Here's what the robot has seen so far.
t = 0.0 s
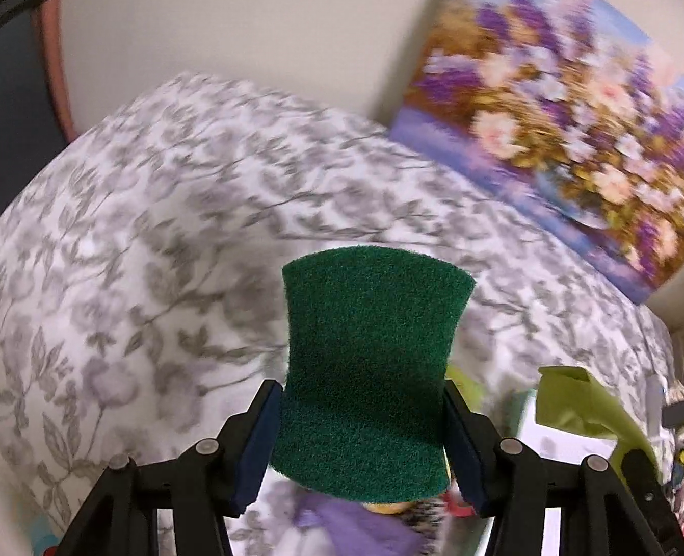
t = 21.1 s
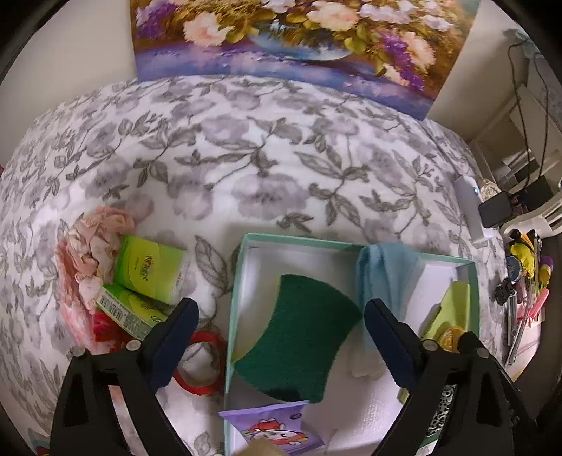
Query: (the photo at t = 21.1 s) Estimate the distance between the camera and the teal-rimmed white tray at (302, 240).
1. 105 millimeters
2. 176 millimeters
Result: 2. 176 millimeters
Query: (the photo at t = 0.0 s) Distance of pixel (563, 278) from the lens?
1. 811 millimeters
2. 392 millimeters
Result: 2. 392 millimeters
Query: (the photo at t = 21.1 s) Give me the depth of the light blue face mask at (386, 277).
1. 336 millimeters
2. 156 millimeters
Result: 2. 156 millimeters
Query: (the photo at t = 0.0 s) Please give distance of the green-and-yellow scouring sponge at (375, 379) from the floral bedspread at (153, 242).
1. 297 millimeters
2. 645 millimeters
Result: 1. 297 millimeters
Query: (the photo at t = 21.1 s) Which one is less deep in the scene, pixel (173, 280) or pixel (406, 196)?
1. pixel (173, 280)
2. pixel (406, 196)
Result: 1. pixel (173, 280)
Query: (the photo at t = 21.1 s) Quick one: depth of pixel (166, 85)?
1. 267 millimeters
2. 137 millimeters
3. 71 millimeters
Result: 1. 267 millimeters
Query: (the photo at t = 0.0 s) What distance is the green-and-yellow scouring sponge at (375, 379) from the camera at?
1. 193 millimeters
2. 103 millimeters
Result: 2. 103 millimeters
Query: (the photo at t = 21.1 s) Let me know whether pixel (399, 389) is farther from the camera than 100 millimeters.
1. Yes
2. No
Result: 1. Yes
